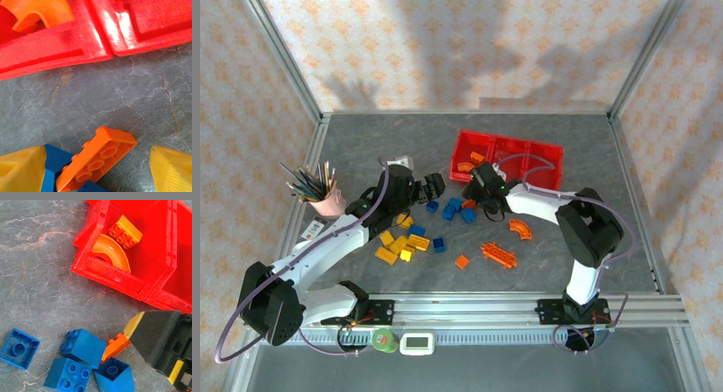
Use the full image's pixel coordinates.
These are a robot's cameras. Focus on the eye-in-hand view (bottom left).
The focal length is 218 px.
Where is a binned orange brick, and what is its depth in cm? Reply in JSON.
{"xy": [125, 233], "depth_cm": 34.2}
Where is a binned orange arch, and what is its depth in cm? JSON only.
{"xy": [111, 254], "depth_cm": 32.8}
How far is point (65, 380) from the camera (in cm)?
21.2
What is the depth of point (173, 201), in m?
0.350
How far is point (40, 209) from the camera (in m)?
0.308
